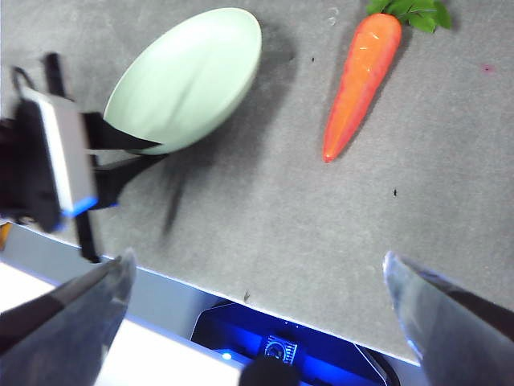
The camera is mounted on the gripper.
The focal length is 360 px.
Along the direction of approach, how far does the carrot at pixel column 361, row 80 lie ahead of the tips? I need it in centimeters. 21.7 cm
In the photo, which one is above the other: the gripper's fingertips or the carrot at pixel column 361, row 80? The carrot at pixel column 361, row 80
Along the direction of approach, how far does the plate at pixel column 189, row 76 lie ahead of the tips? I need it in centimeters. 31.4 cm
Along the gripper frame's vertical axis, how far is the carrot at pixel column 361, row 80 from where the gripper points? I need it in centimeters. 4.9 cm up
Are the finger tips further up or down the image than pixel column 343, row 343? Up
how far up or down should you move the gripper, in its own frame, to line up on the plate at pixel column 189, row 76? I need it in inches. 1.8 in up
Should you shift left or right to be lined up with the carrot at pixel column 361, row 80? Right
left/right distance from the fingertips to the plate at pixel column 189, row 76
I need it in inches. 3.3 in to the left
